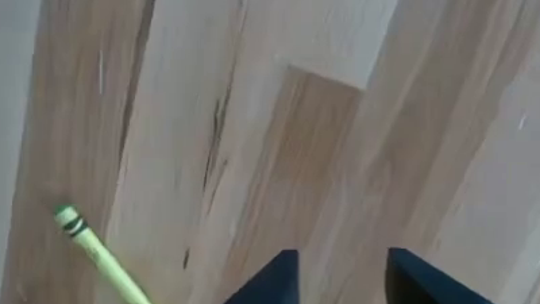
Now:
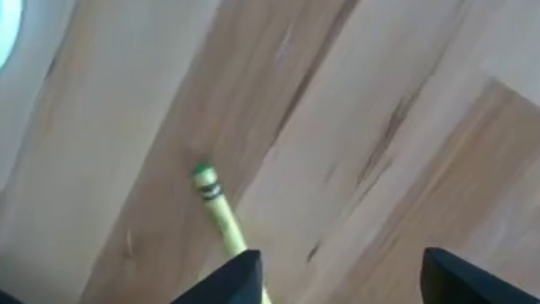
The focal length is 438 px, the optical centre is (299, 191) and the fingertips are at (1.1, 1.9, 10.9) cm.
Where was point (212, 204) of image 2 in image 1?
[78, 239]
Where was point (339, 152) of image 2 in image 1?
[180, 158]
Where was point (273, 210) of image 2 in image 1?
[140, 226]
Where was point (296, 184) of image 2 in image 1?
[151, 198]
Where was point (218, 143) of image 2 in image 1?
[71, 178]
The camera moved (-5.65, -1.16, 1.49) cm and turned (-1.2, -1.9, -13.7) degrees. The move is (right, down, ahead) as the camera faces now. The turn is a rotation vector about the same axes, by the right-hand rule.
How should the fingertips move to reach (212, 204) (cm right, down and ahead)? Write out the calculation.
Match in image 1: (78, 239)
Lens distortion: small
With the camera's turn undone = (78, 239) rotated by (1.2, 1.9, 13.7) degrees = (92, 178)
Parallax in x = 92 − 212 = -120 px
Pixels from centre = 92 − 299 = -207 px
Depth = (focal length × move right − pixels from centre × move ahead) ÷ parallax = (438 × (-5.65) − (-207) × 1.49) ÷ (-120) = (-2474.7 − (-308.43)) ÷ (-120) = -2166.27 ÷ (-120) = 18.1 cm
Right of the camera = (x − centre x) × depth ÷ focal length = (212 − 299) × 18.1 ÷ 438 = -3.6 cm
Down from the camera = (y − centre y) × depth ÷ focal length = (204 − 191) × 18.1 ÷ 438 = 0.5 cm
From the fingertips = (right, down, depth) − fingertips = (-3.6, 0.5, 18.1) − (1.1, 1.9, 10.9) = (-4.7, -1.4, 7.2) cm
Between the fingers? no
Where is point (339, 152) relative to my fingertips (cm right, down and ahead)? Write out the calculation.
Match in image 1: (180, 158)
Lens distortion: small
With the camera's turn undone = (180, 158) rotated by (1.2, 1.9, 13.7) degrees = (207, 124)
Parallax in x = 207 − 339 = -132 px
Pixels from centre = 207 − 299 = -92 px
Depth = (focal length × move right − pixels from centre × move ahead) ÷ parallax = (438 × (-5.65) − (-92) × 1.49) ÷ (-132) = (-2474.7 − (-137.08)) ÷ (-132) = -2337.62 ÷ (-132) = 17.7 cm
Right of the camera = (x − centre x) × depth ÷ focal length = (339 − 299) × 17.7 ÷ 438 = 1.6 cm
Down from the camera = (y − centre y) × depth ÷ focal length = (152 − 191) × 17.7 ÷ 438 = -1.6 cm
From the fingertips = (right, down, depth) − fingertips = (1.6, -1.6, 17.7) − (1.1, 1.9, 10.9) = (0.5, -3.5, 6.8) cm
Between the fingers? no
